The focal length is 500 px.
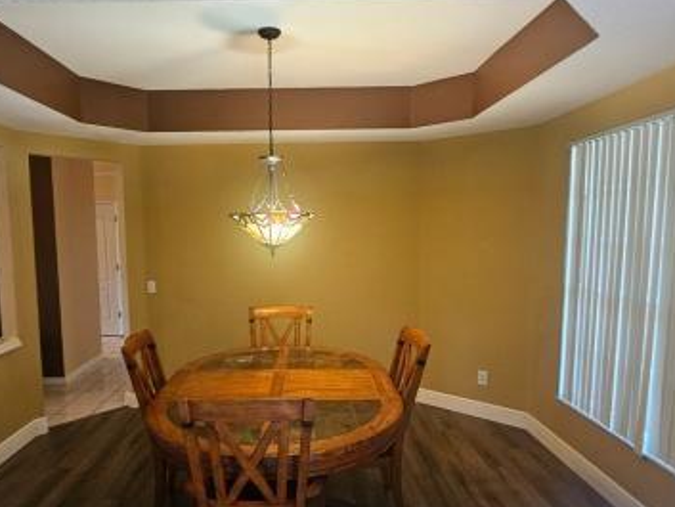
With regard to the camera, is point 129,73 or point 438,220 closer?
point 129,73

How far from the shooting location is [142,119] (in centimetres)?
369

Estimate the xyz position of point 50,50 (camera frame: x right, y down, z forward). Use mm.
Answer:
(-1680, -1176, 2821)

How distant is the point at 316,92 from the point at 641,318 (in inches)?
103

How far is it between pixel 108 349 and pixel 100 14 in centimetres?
496

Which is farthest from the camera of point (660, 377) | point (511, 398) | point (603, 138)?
point (511, 398)

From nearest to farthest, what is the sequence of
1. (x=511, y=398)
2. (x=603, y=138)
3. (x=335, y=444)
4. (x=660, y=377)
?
(x=335, y=444) → (x=660, y=377) → (x=603, y=138) → (x=511, y=398)

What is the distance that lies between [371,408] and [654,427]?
1485mm

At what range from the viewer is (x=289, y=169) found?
4.32 metres

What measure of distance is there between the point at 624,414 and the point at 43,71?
388cm

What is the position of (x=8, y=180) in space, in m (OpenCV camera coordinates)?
(-2.28, -0.50, 3.28)

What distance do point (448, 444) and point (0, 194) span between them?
3599mm

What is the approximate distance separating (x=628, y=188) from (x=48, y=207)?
478 cm

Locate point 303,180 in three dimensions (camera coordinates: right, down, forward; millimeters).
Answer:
(-320, -619, 4339)

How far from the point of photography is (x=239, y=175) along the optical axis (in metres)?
4.30

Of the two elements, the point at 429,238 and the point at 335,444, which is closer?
the point at 335,444

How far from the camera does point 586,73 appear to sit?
2648 mm

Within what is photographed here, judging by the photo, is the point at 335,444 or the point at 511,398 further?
the point at 511,398

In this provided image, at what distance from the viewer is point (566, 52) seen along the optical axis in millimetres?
2430

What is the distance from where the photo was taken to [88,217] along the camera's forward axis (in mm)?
5446

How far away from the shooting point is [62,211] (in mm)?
4859

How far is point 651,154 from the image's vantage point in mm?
2736

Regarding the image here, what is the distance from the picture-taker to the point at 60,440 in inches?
138
